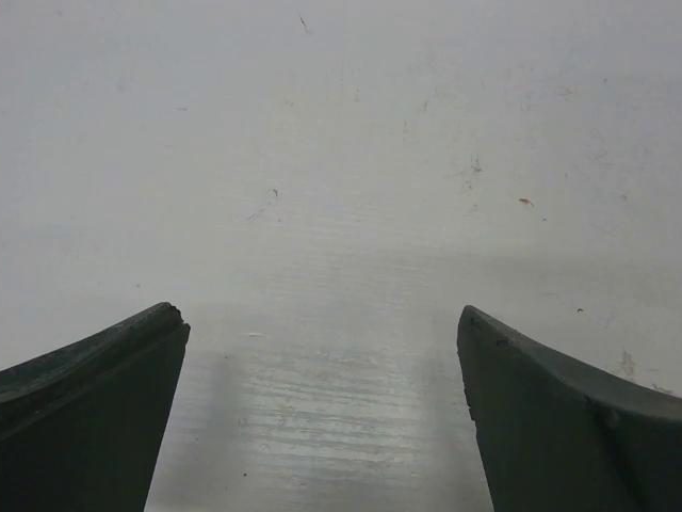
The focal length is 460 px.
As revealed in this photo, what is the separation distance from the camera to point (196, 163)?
227 mm

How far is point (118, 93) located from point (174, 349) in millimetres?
178

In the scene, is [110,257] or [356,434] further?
[110,257]

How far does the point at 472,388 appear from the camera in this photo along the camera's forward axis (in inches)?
5.33

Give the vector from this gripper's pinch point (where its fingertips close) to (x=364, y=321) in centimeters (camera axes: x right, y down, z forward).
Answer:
(1.8, 0.8, 4.1)

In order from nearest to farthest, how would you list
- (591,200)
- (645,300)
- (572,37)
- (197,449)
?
(197,449)
(645,300)
(591,200)
(572,37)

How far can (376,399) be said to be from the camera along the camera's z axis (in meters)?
0.176

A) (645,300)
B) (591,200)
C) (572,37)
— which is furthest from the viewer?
(572,37)

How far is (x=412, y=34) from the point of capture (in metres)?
0.265

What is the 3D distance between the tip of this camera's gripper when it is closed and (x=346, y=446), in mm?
56

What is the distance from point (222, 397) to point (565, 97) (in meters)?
0.223

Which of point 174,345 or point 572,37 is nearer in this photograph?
point 174,345

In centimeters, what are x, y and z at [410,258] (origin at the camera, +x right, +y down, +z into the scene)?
(3.0, 0.1, 20.3)

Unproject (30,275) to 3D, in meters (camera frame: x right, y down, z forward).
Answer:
(-0.139, 0.009, 0.201)

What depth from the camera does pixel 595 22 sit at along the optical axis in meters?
0.267

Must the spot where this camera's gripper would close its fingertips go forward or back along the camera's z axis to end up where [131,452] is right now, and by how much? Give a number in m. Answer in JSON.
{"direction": "back", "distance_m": 0.043}

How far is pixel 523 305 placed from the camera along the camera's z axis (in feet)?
0.630

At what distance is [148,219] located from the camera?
213 mm

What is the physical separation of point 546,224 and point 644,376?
2.84 inches

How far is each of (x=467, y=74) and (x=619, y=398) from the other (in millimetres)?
213

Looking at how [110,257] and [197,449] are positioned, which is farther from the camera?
[110,257]

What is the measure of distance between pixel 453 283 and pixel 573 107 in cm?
12.2

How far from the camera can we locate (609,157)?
0.737 feet

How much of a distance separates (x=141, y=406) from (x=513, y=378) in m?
0.089

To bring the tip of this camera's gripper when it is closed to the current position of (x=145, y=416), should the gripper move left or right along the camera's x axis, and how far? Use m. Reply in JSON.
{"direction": "left", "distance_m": 0.041}

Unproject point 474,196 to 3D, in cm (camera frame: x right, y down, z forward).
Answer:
(6.2, -2.7, 21.6)

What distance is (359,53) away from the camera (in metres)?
0.259
